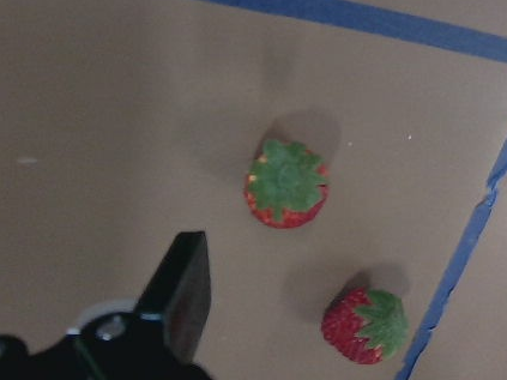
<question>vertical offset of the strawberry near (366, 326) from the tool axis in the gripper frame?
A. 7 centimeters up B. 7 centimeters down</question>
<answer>B. 7 centimeters down</answer>
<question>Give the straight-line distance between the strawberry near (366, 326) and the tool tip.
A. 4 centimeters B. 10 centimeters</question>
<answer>B. 10 centimeters</answer>
